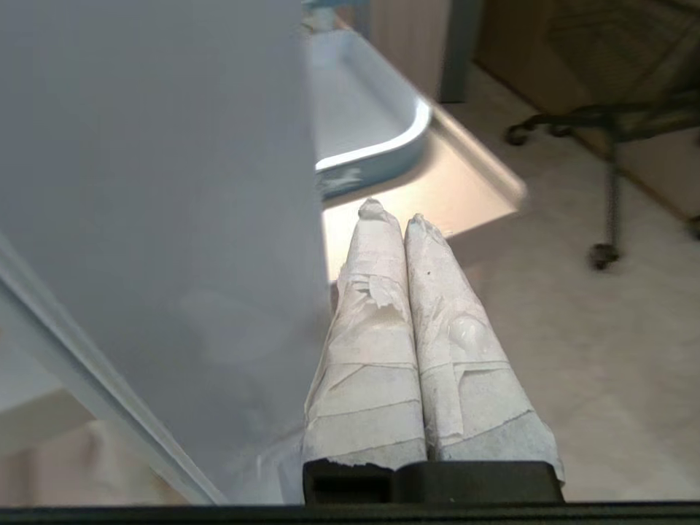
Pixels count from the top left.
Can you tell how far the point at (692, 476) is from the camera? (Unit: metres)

1.248 metres

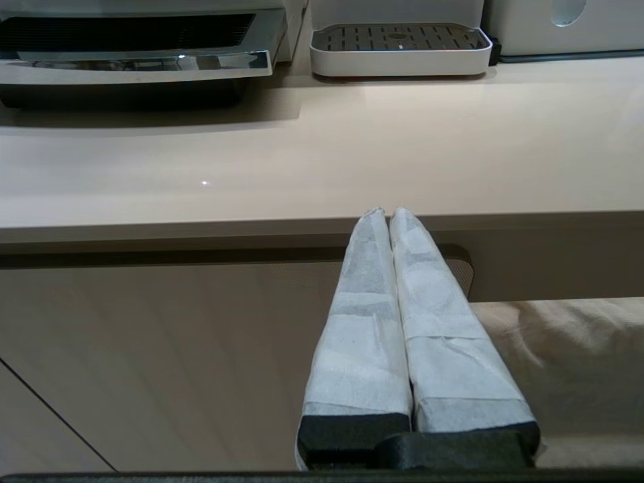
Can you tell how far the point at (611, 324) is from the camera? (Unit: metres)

0.593 metres

